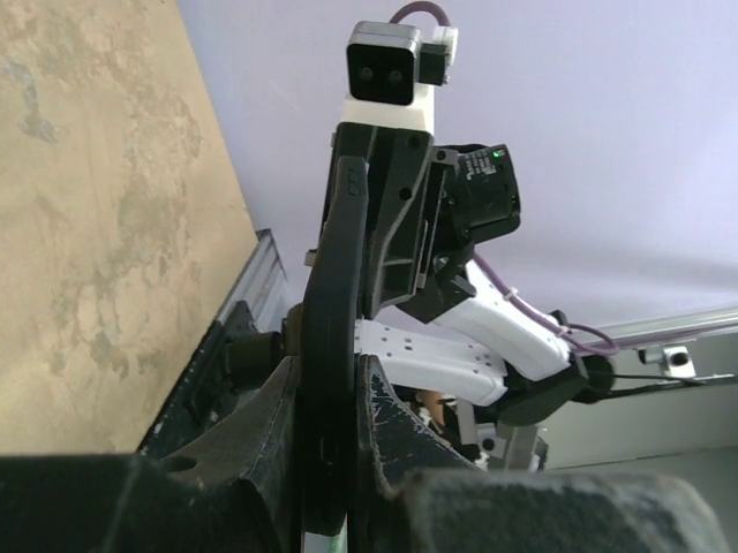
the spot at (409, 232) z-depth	0.296 m
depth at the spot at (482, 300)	0.457 m
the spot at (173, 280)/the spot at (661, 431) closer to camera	The spot at (173, 280)
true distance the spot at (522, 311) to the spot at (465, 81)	0.345 m
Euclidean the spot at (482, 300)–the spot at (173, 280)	0.307 m
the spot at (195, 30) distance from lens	0.660 m
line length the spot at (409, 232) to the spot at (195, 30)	0.541 m
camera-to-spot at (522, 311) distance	0.507 m
